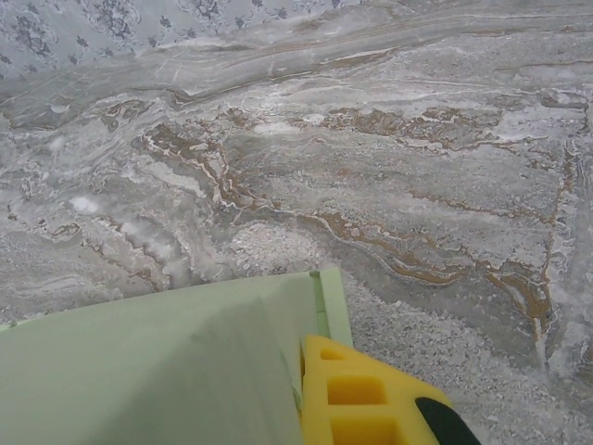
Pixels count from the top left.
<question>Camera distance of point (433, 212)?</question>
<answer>Approximately 203 mm.</answer>
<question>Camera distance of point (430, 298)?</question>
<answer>Approximately 174 mm.</answer>
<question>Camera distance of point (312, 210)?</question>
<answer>Approximately 223 mm.</answer>
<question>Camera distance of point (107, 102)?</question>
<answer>Approximately 371 mm.</answer>
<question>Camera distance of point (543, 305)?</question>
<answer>Approximately 160 mm.</answer>
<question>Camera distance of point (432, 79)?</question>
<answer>Approximately 278 mm.</answer>
